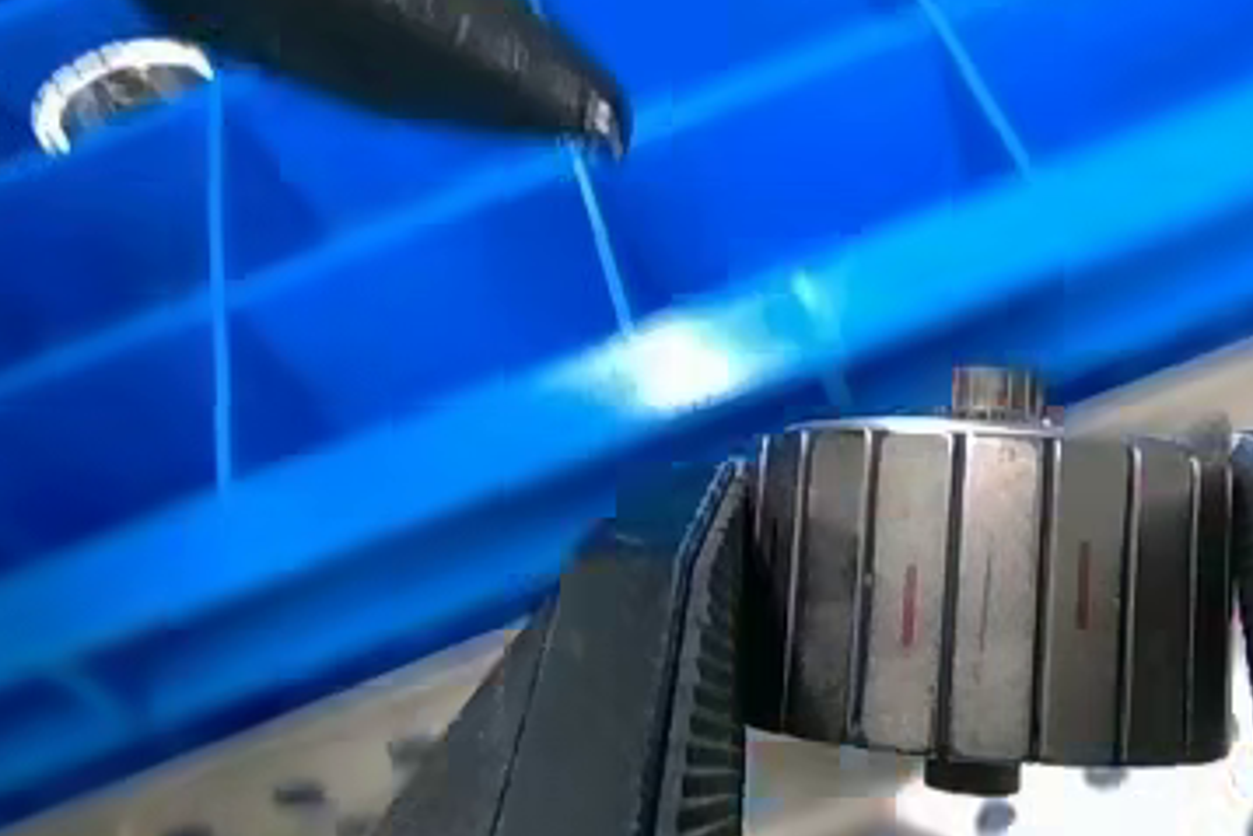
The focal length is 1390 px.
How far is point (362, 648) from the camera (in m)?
0.186
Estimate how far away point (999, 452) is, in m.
0.095
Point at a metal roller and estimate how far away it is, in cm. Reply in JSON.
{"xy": [999, 585], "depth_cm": 9.3}
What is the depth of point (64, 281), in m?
0.250
